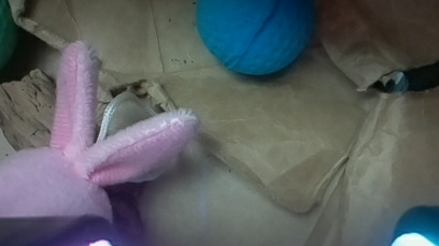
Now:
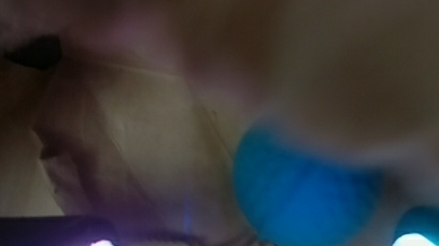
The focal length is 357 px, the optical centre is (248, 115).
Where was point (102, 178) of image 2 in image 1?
out of view
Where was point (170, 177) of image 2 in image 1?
[98, 10]
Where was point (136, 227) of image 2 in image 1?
[53, 32]
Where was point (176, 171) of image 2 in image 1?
[105, 8]
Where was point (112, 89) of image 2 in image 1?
out of view
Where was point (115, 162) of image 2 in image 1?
out of view
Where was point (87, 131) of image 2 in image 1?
out of view
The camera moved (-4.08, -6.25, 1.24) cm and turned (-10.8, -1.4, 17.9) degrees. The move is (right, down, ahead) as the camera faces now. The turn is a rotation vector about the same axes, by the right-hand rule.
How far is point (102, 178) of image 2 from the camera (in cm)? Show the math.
Match in image 1: out of view, so can't triangulate
Estimated depth ≈ 10.2 cm
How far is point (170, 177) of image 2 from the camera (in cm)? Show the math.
Match in image 1: (98, 10)
Lens distortion: small
Without the rotation = (98, 10) rotated by (10.8, 1.4, -17.9) degrees = (62, -11)
Disparity in y = -11 - 177 = -188 px
Pixels from centre = -11 - 115 = -126 px
Depth = (focal length * move down - pixels from centre * move ahead) / disparity = (357 * (-6.25) - (-126) * 1.24) / (-188) = (-2231.25 - (-156.24)) / (-188) = -2075.01 / (-188) = 11.0 cm
